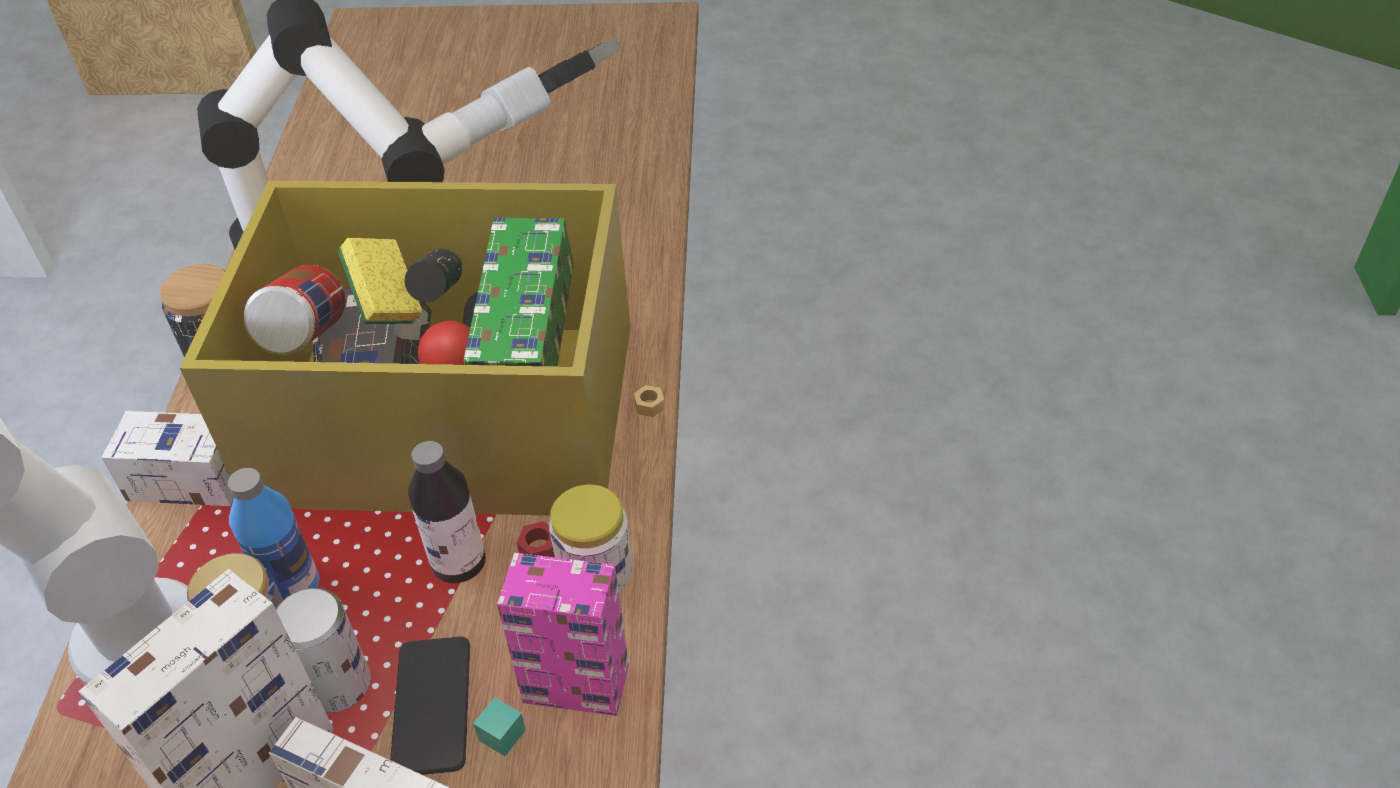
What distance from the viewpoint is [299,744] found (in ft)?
3.700

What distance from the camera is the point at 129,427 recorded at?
1.414 metres

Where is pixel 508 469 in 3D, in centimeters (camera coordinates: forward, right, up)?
(135.3, -20.1, -7.9)

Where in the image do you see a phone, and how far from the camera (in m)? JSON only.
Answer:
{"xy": [431, 705], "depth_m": 1.242}

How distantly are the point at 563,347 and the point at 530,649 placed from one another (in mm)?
500

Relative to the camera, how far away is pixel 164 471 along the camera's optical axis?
4.575 ft

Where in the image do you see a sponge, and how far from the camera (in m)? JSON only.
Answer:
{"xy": [378, 281], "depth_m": 1.367}

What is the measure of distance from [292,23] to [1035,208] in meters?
1.700

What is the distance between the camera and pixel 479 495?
1388mm

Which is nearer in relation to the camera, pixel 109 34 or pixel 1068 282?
pixel 1068 282

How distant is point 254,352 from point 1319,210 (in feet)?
7.259

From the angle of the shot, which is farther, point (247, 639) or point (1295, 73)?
point (1295, 73)

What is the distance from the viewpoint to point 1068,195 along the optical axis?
275.3cm

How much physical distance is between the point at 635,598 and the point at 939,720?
2.537ft

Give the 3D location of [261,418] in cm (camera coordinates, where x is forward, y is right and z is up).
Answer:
(131.7, -44.7, -2.5)

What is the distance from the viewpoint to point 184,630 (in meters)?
1.063

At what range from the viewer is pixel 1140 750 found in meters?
1.872

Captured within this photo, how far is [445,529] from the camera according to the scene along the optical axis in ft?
4.210

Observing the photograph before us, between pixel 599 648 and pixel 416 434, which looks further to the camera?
pixel 416 434
